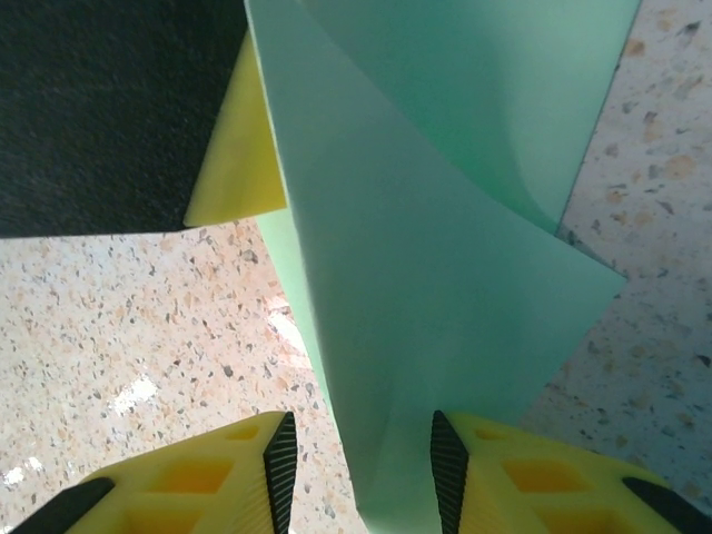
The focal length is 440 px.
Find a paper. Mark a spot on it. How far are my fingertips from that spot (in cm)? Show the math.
Where the fingertips would meet: at (364, 433), depth ≈ 9.3 cm
Paper: at (445, 278), depth ≈ 8.8 cm
Ahead = object depth − fingertip depth = 8.8 − 9.3 = -0.5 cm
Right of the fingertips ≈ 1.6 cm
Down from the fingertips ≈ -3.3 cm
Straight-line distance = √(ahead² + right² + down²) = √((-0.5)² + 1.6² + (-3.3)²) = 3.7 cm
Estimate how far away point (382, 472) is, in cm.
10.1
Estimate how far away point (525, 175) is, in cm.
9.2
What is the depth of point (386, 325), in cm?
8.6
